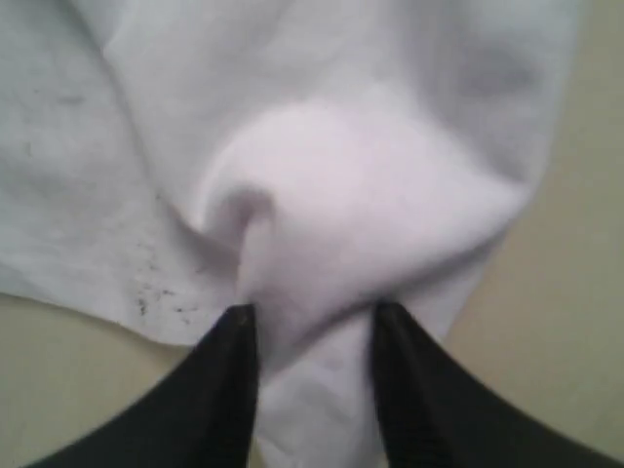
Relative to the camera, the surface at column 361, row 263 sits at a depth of 114 millimeters.
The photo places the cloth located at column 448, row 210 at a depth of 114 millimeters.
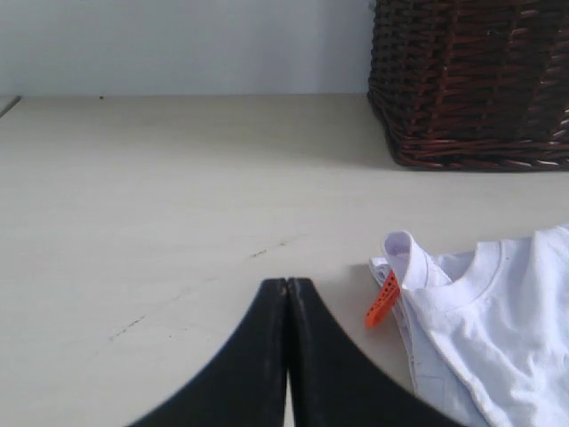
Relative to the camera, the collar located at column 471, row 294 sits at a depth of 326 millimeters.
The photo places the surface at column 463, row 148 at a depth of 483 millimeters.
